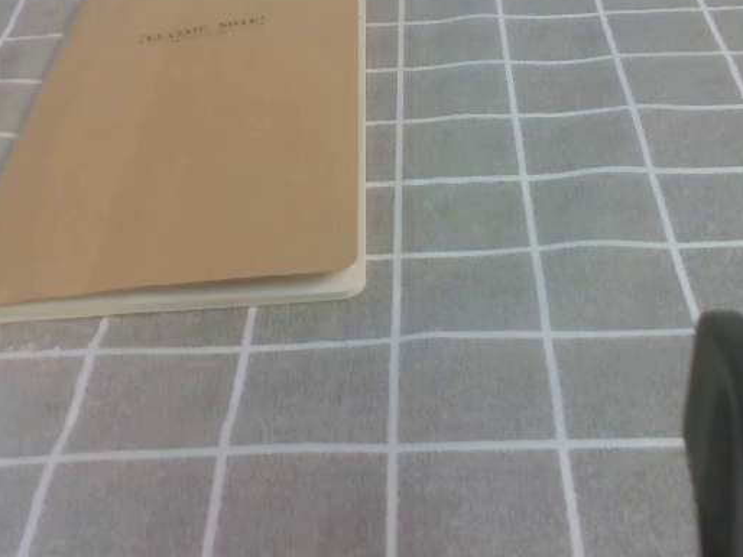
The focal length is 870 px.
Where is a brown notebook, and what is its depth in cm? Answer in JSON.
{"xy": [190, 136], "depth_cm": 34.6}
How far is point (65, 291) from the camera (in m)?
0.293
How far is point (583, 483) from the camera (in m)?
0.239
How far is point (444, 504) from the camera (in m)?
0.237
